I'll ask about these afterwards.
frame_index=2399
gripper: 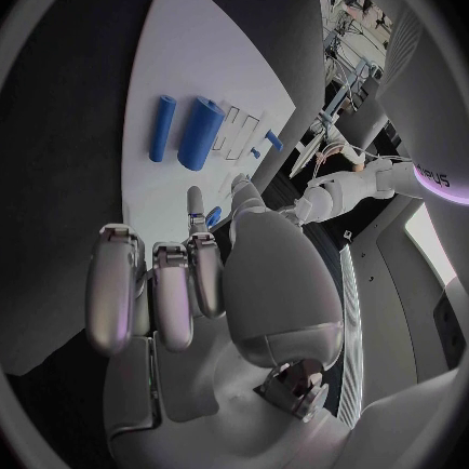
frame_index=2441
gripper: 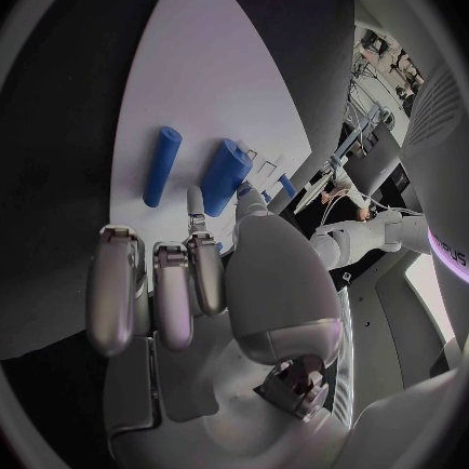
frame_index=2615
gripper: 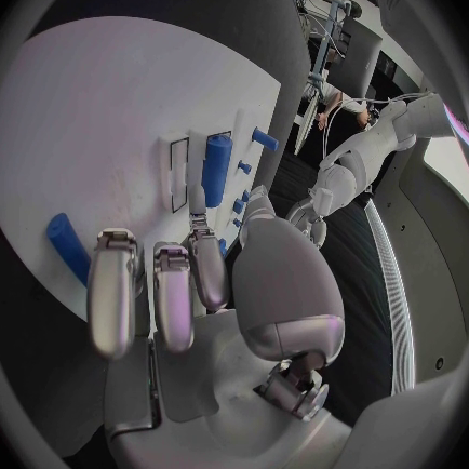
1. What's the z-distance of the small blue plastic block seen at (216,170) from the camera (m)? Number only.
0.124
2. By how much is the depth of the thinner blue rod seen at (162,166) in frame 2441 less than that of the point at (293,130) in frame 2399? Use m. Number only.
0.357
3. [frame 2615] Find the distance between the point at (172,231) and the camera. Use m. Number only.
0.152
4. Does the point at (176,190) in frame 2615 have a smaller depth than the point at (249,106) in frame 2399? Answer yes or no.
Yes.
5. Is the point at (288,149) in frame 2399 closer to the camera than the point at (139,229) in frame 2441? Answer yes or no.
No.
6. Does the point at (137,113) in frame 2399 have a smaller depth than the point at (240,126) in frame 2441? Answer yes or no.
Yes.
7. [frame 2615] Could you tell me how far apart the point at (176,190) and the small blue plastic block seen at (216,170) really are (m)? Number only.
0.038
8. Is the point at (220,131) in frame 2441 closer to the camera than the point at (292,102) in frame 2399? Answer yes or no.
Yes.
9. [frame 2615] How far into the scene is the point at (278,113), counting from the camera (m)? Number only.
0.308
